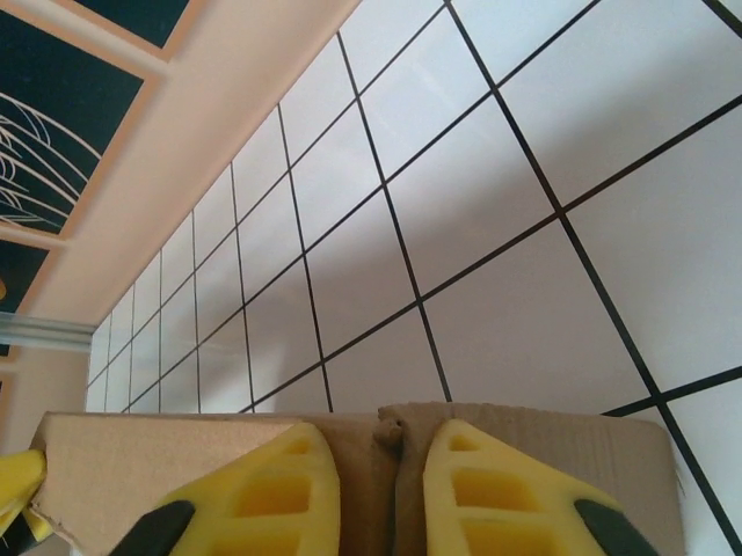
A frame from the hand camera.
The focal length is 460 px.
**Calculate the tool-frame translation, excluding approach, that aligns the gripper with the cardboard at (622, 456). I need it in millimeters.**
74 millimeters to the right, 36 millimeters down.

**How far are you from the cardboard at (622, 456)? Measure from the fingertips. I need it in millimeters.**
88 millimeters.

